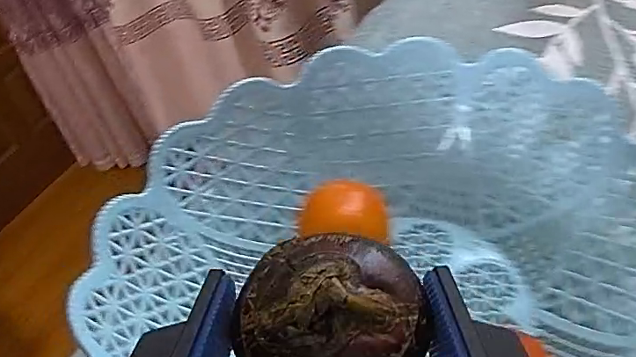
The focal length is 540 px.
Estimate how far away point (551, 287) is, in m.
0.193
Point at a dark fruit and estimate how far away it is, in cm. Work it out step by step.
Pixel: (331, 311)
Opposite edges: (236, 310), (431, 336)
Size in pixels = sqrt((431 - 236)^2 + (336 - 310)^2) = 197 px
Real size ≈ 4.0 cm
Distance = focal length * real size / size in pixels = 540 * 4.0 / 197 = 11.0 cm
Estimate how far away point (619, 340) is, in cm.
15.5
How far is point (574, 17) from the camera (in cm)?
30.7
